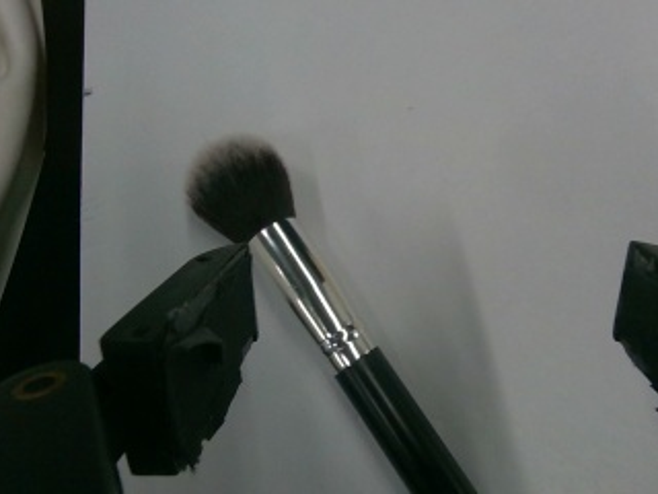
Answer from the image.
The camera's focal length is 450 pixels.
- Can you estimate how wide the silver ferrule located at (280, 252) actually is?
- 1.5cm
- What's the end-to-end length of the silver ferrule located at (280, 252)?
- 5.1cm
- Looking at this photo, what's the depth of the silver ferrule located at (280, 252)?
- 14.3cm
